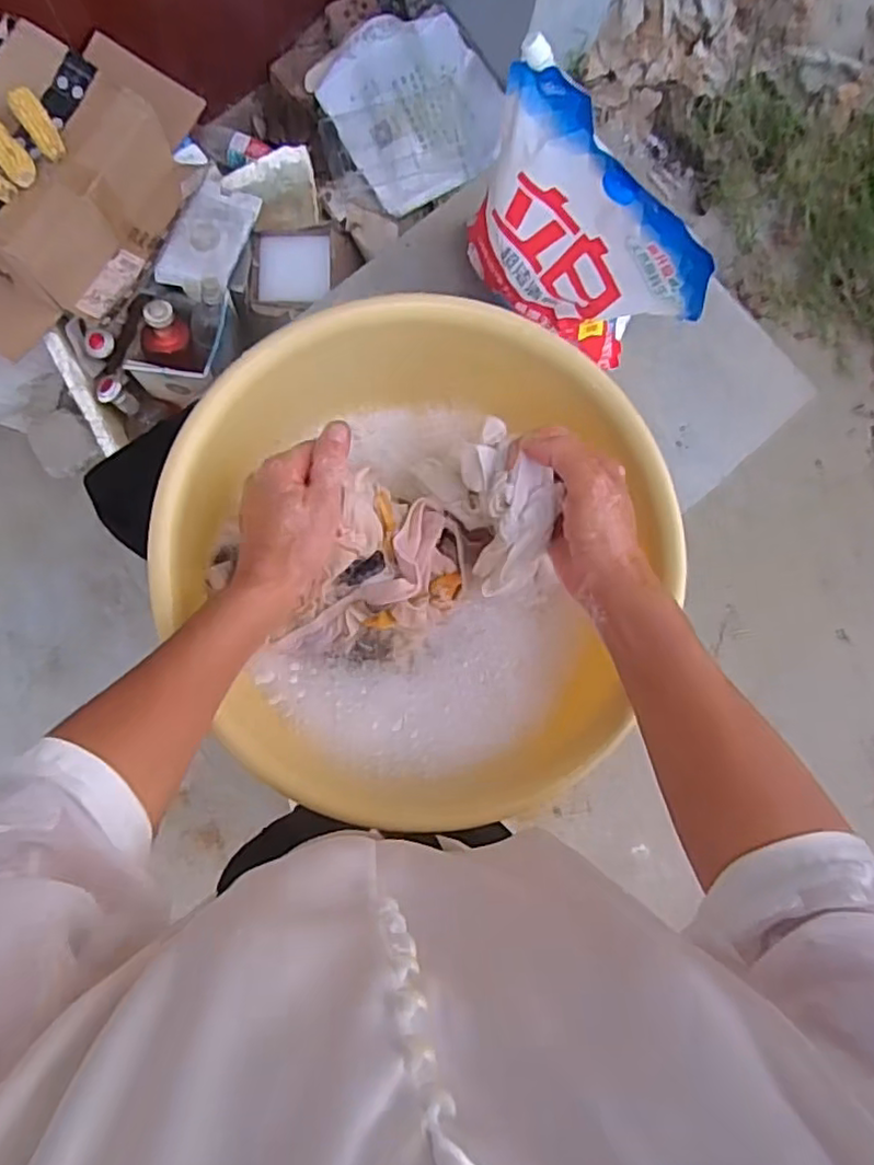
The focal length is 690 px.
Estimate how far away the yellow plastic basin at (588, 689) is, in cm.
55.2
